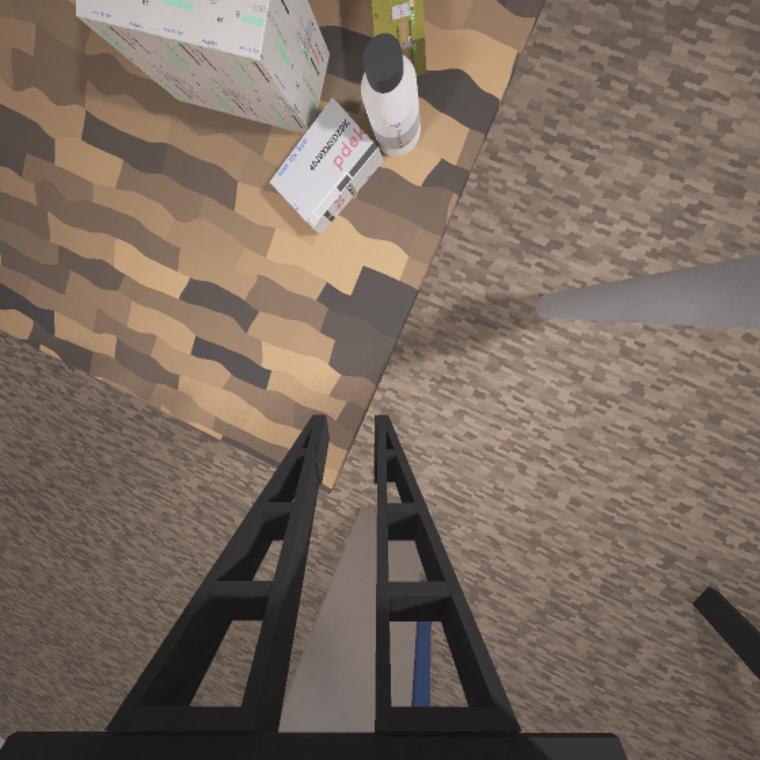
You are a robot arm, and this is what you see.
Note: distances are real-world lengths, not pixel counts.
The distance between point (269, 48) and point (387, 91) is 98 millimetres.
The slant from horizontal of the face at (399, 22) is 0 degrees.
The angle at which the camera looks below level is 74 degrees.
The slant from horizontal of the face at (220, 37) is 0 degrees.
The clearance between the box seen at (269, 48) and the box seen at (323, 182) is 11 millimetres.
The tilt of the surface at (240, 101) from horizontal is 90 degrees.
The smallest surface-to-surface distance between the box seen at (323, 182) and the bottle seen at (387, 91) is 6 millimetres.
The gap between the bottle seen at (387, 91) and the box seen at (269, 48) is 67 millimetres.
